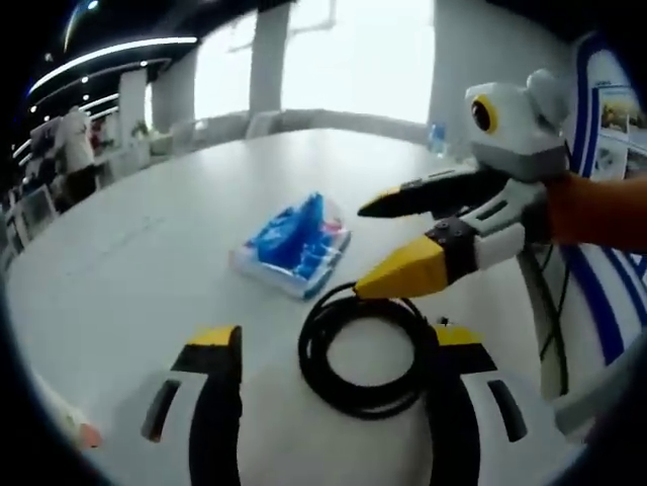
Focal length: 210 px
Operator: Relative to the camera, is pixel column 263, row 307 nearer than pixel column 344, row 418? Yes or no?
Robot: No.
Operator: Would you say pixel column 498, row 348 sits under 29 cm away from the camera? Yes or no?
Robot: Yes.
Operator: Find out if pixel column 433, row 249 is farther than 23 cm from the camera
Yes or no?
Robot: No.
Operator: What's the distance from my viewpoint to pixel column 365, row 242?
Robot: ~28.0 cm.
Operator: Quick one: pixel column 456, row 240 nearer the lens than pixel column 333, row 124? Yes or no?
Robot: Yes.
